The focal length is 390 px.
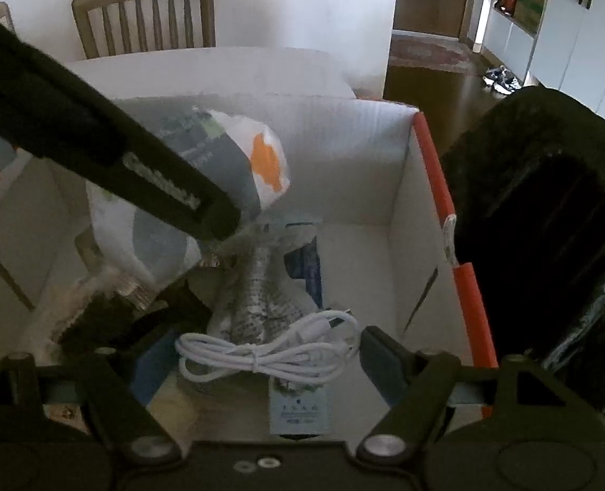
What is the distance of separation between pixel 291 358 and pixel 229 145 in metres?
0.108

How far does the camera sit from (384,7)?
106.6 centimetres

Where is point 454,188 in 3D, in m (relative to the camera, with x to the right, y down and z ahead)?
(0.255, -0.094, 0.627)

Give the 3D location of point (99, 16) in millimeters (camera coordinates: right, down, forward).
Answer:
(-614, -718, 959)

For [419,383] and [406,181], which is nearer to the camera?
[419,383]

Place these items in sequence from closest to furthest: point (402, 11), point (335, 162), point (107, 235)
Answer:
point (107, 235) → point (335, 162) → point (402, 11)

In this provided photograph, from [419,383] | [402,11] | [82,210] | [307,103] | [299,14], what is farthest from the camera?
[402,11]

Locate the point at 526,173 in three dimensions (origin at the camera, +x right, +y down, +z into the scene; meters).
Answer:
(0.305, -0.095, 0.468)

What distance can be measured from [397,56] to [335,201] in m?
2.400

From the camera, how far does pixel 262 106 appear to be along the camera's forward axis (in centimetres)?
23.7

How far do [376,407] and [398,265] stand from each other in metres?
0.099

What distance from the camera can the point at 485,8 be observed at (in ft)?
7.388

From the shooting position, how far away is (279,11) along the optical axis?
1.065 metres

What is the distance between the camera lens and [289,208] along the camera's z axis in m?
0.301

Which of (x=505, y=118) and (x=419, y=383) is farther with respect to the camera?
(x=505, y=118)

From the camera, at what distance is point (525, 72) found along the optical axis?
6.697 feet

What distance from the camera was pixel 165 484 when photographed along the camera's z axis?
0.152ft

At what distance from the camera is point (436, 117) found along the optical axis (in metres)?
1.879

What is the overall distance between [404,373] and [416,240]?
137mm

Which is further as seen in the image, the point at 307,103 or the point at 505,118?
the point at 505,118

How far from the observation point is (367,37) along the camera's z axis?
45.29 inches

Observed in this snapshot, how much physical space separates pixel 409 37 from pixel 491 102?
2.858 feet

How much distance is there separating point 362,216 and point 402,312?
0.087 meters
